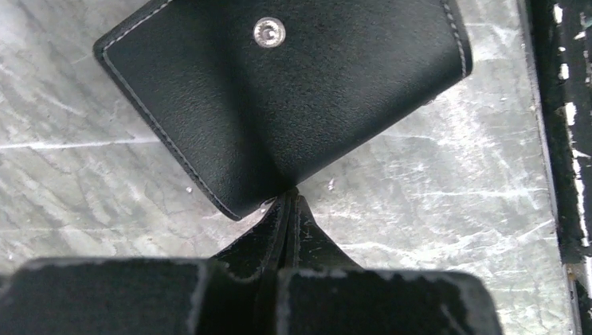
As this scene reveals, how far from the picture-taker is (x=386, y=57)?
0.111 metres

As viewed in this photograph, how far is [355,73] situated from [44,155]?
13.2 centimetres

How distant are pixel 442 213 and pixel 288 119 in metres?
0.087

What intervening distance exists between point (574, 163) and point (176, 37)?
0.168 metres

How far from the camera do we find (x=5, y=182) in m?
0.151

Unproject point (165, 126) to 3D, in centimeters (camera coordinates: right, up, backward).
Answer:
(-4.5, 1.4, -12.0)

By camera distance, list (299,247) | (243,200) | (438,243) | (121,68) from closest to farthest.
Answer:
(299,247) → (121,68) → (243,200) → (438,243)

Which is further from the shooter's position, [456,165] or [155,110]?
[456,165]

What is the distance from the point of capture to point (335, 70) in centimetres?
11.2

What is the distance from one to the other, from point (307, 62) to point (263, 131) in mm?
28

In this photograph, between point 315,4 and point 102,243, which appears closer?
point 315,4

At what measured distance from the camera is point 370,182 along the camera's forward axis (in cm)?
15.0

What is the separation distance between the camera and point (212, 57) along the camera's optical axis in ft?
0.359

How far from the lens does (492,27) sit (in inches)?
4.87

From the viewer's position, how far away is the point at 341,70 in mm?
112

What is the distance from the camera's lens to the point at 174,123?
119 mm

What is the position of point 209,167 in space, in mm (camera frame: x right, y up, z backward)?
(-31, 0, -127)

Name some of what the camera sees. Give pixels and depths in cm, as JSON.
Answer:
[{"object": "card holder", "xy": [289, 72], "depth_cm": 11.2}, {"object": "silver snap", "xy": [269, 32], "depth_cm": 10.7}]
